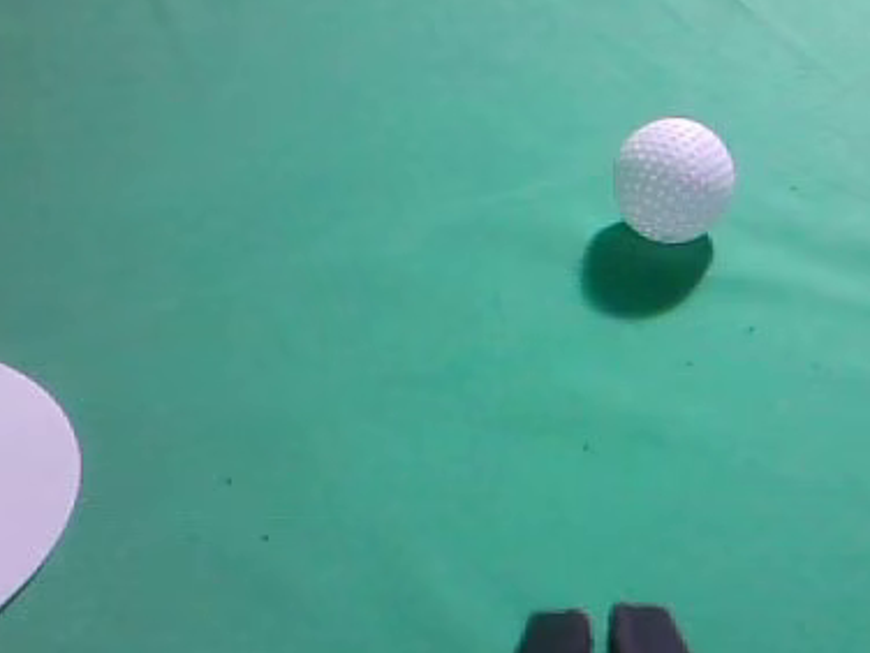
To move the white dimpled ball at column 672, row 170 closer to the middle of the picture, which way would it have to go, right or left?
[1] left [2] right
[1] left
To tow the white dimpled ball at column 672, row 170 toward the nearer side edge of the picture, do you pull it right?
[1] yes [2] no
[1] yes
